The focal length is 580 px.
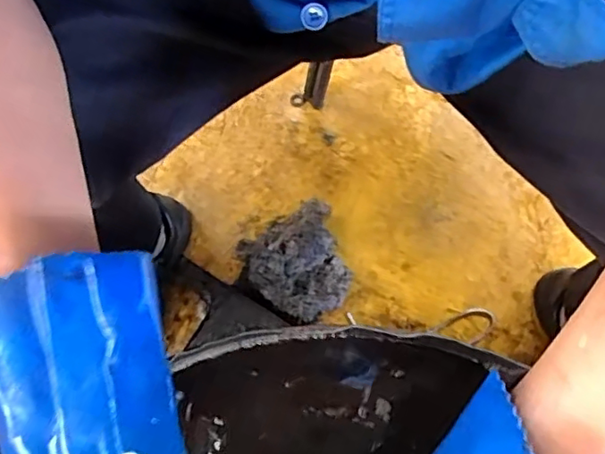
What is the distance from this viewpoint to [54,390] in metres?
0.252

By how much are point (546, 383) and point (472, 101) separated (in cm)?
28.9

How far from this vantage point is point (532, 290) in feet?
2.721

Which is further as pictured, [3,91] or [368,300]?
[368,300]

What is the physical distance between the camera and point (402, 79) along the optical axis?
36.26 inches

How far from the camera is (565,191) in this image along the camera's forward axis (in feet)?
1.471

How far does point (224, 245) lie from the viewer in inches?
33.93

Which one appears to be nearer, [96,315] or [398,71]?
[96,315]

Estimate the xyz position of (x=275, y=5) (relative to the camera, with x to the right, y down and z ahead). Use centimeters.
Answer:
(-1.9, -15.9, 42.0)

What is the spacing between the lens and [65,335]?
0.253 m

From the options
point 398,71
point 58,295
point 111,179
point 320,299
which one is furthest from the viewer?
point 398,71

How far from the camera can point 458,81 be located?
0.451 meters

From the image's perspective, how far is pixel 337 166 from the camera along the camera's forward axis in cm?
88.1

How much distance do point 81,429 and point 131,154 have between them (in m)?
0.236

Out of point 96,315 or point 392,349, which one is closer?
point 96,315

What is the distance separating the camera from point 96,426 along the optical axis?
0.251m

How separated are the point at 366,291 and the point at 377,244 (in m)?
0.072

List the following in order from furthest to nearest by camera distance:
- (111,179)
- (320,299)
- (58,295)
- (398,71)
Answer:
(398,71), (320,299), (111,179), (58,295)

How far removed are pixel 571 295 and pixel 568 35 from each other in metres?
0.497

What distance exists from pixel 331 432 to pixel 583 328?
24.8 cm

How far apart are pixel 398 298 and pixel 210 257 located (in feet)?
0.917

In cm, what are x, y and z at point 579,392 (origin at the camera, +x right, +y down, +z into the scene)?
(14.2, 8.5, 30.0)

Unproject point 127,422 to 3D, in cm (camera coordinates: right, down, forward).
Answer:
(-7.6, 8.5, 25.4)
